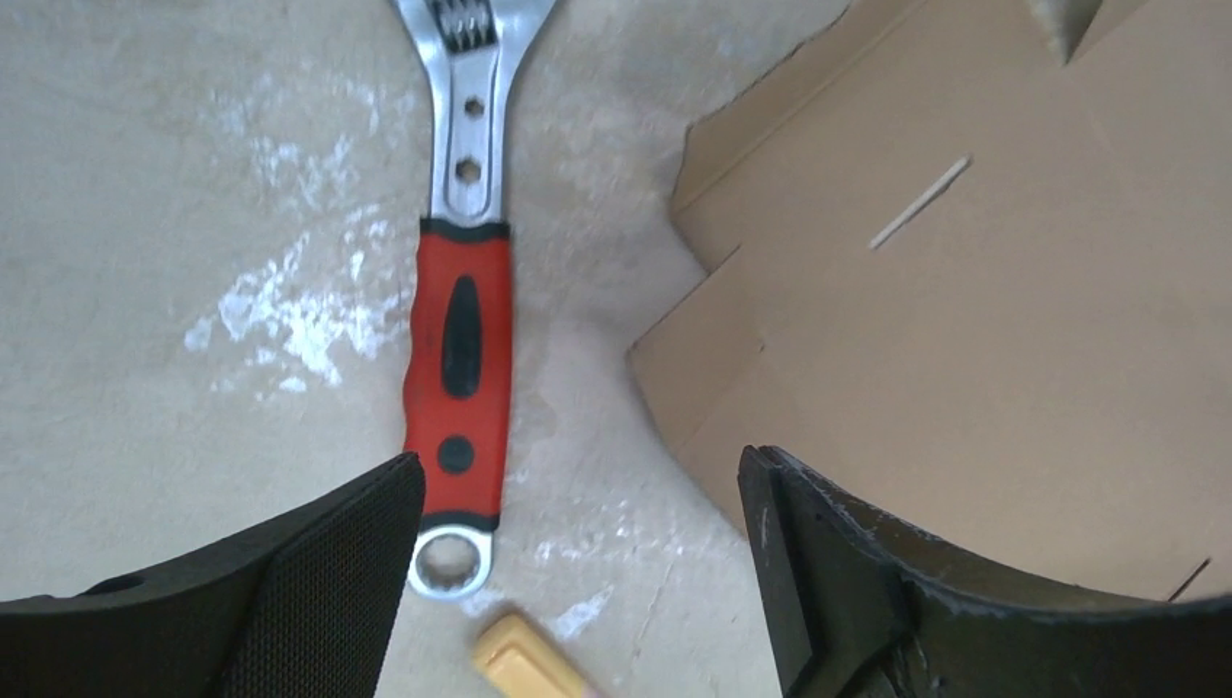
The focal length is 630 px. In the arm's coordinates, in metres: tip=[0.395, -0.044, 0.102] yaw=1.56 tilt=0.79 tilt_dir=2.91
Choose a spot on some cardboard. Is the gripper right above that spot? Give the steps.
Cardboard: pixel (981, 367)
Spot straight below the gripper: (551, 402)
Error right in the picture ~ 0.191 m
Error up in the picture ~ 0.010 m
Picture right, in the arm's axes = (cos(yaw), sin(yaw)) = (cos(1.56), sin(1.56)) = (0.011, 1.000)
Picture up, in the arm's axes = (-sin(yaw), cos(yaw)) = (-1.000, 0.011)
Move = error right * picture right + error up * picture up = 0.191 * (0.011, 1.000) + 0.010 * (-1.000, 0.011) = (-0.008, 0.191) m
Goal = tip + move = (0.395, -0.044) + (-0.008, 0.191) = (0.387, 0.147) m
Length of the move = sqrt((-0.008)**2 + 0.191**2) = 0.191 m
Lined up (within 0.02 m)? 0.191 >= 0.02, so no
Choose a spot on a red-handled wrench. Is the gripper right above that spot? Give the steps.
Red-handled wrench: pixel (472, 35)
Spot straight below the gripper: (551, 402)
Error right in the picture ~ -0.027 m
Error up in the picture ~ 0.123 m
Picture right, in the arm's axes = (cos(yaw), sin(yaw)) = (cos(1.56), sin(1.56)) = (0.011, 1.000)
Picture up, in the arm's axes = (-sin(yaw), cos(yaw)) = (-1.000, 0.011)
Move = error right * picture right + error up * picture up = -0.027 * (0.011, 1.000) + 0.123 * (-1.000, 0.011) = (-0.123, -0.026) m
Goal = tip + move = (0.395, -0.044) + (-0.123, -0.026) = (0.272, -0.070) m
Length of the move = sqrt((-0.123)**2 + (-0.026)**2) = 0.126 m
Lined up (within 0.02 m)? 0.126 >= 0.02, so no
